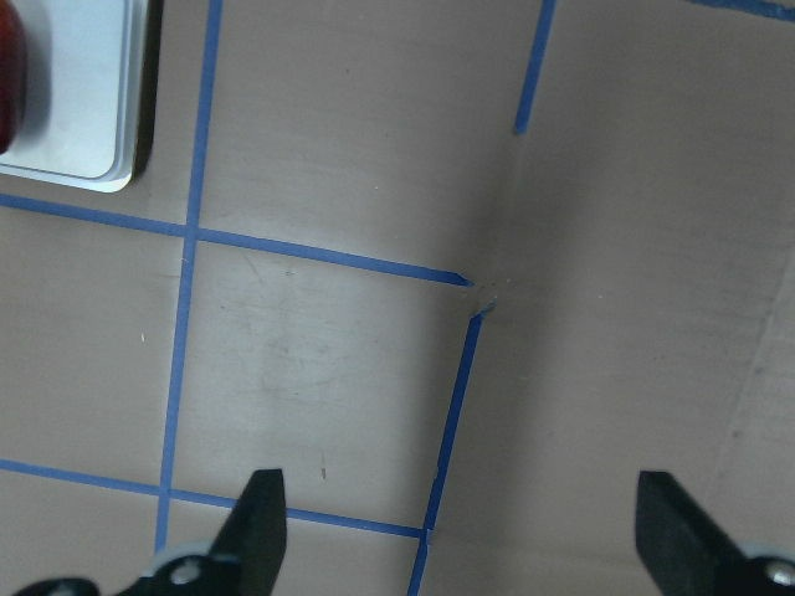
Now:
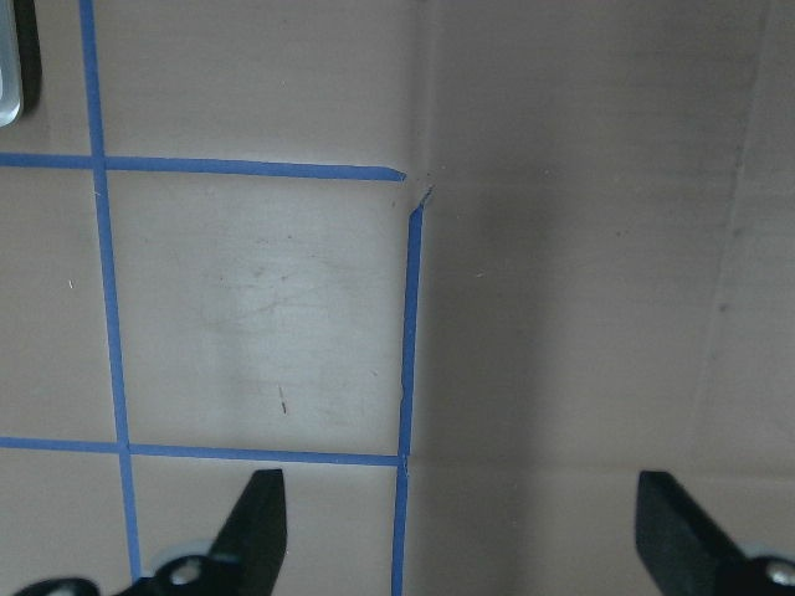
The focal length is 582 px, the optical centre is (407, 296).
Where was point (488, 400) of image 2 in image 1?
[514, 490]
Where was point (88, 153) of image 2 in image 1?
[183, 223]
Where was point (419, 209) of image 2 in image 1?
[480, 314]
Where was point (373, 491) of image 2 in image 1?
[393, 558]
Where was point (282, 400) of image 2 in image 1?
[323, 466]
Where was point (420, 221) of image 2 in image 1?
[479, 325]
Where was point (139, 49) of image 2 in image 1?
[248, 138]
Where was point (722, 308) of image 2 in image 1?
[735, 434]
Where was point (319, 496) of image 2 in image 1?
[343, 557]
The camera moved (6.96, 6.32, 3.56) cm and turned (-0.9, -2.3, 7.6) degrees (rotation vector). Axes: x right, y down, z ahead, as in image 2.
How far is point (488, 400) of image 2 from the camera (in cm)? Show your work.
In image 1: (514, 490)
Lens distortion: small
Corrected for the turn = (514, 490) rotated by (0.9, 2.3, -7.6) degrees = (562, 464)
Disparity in x = 562 − 488 = 74 px
Pixels from centre = 562 − 407 = 155 px
Depth = (focal length × move right − pixels from centre × move ahead) ÷ disparity = (582 × 6.96 − 155 × 3.56) ÷ 74 = (4050.72 − 551.8) ÷ 74 = 3498.92 ÷ 74 = 47.3 cm
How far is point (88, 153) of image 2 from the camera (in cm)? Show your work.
In image 1: (183, 223)
Lens distortion: small
Corrected for the turn = (183, 223) rotated by (0.9, 2.3, -7.6) degrees = (201, 243)
Disparity in x = 201 − 88 = 113 px
Pixels from centre = 201 − 407 = -206 px
Depth = (focal length × move right − pixels from centre × move ahead) ÷ disparity = (582 × 6.96 − (-206) × 3.56) ÷ 113 = (4050.72 − (-733.36)) ÷ 113 = 4784.08 ÷ 113 = 42.3 cm
